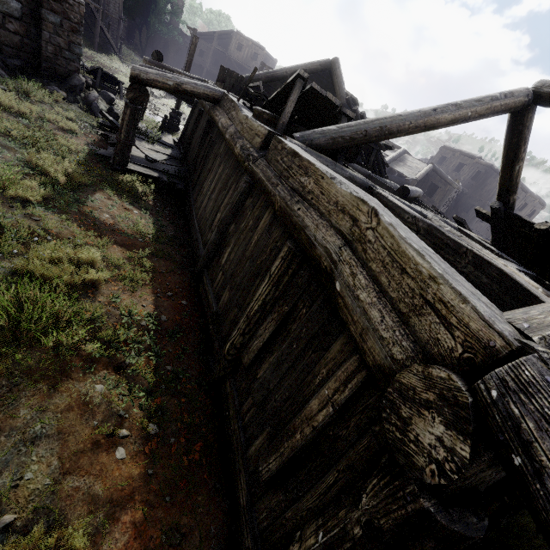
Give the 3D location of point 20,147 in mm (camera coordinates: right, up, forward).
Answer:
(-5990, 3000, 6465)

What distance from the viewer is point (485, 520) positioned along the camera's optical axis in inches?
61.7

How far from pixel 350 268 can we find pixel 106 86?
74.0ft

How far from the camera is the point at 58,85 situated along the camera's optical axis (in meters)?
11.2

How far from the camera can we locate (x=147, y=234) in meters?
6.54

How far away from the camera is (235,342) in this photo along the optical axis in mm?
3809

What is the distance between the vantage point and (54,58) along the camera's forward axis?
10.9 metres

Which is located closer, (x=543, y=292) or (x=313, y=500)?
(x=313, y=500)

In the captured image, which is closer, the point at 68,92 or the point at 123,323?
the point at 123,323

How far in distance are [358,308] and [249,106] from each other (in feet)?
27.6

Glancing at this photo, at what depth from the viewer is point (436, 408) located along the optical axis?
1526mm

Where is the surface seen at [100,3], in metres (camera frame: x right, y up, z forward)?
(-17.20, 26.81, 27.19)

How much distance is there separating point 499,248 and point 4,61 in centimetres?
1859

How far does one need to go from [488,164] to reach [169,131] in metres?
29.4

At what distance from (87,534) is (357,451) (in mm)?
2564

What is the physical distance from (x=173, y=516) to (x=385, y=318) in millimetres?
2990

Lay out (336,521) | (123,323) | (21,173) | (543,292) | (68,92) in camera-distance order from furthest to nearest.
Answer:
(68,92) → (21,173) → (543,292) → (123,323) → (336,521)

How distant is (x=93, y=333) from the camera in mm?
3688

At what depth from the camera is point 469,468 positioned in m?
1.37

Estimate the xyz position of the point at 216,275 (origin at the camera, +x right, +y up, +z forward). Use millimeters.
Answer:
(-1102, -8, 5227)

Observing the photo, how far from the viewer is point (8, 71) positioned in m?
10.2

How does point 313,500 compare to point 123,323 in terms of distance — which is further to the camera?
point 123,323

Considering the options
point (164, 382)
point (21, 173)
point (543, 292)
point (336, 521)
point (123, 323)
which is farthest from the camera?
point (21, 173)
